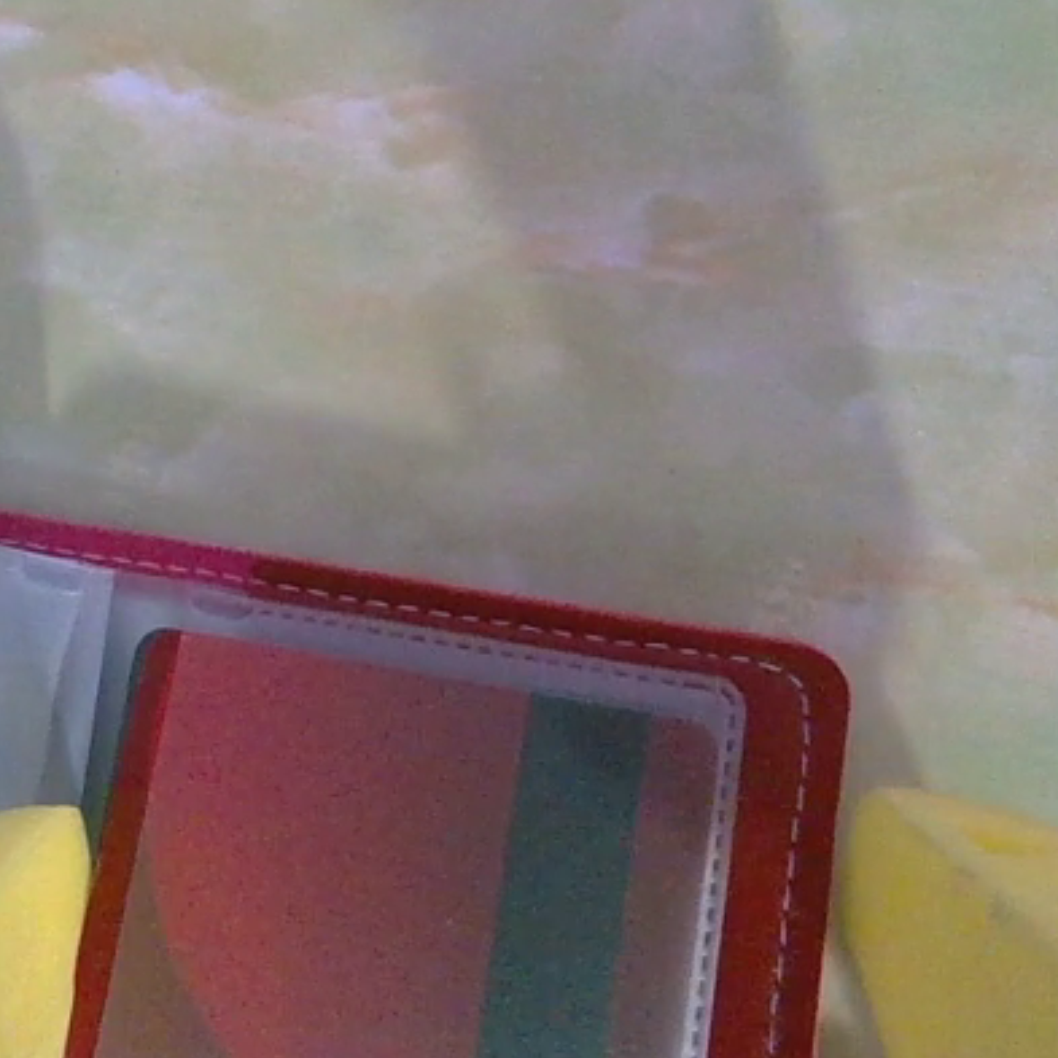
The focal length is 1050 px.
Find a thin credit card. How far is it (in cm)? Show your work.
Position in the image: (378, 870)
Endpoints: (104, 855), (718, 906)
Size in the image = √((718 − 104)² + (906 − 855)²) = 616 px
True size ≈ 5.6 cm
Distance from the camera = focal length × true size / size in the image = 1050 × 5.6 / 616 = 9.5 cm
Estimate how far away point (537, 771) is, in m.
0.095
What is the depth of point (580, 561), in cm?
10.4
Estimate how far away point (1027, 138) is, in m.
0.106
